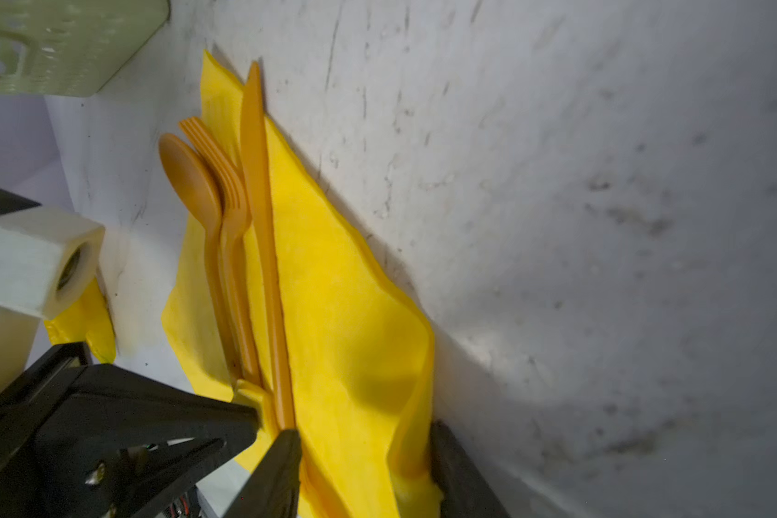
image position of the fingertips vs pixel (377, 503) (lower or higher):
Higher
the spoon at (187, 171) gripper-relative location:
Left by 0.078 m, up by 0.059 m, forward by 0.085 m
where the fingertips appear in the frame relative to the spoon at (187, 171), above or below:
Below
